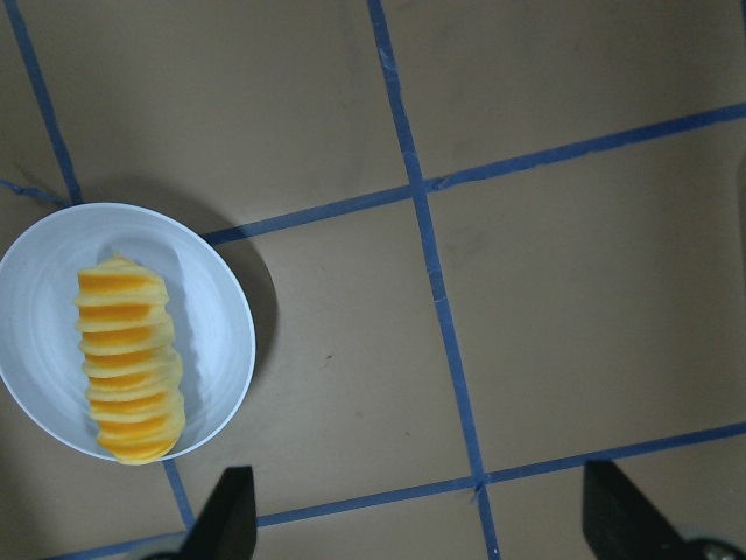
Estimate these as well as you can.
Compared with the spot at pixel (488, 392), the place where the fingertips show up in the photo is lower.
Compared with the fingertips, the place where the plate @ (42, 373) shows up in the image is higher.
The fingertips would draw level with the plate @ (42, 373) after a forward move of 258 millimetres.
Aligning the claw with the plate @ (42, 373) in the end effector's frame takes 273 millimetres to the left and 45 millimetres down.
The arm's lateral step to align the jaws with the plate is 273 millimetres to the left.
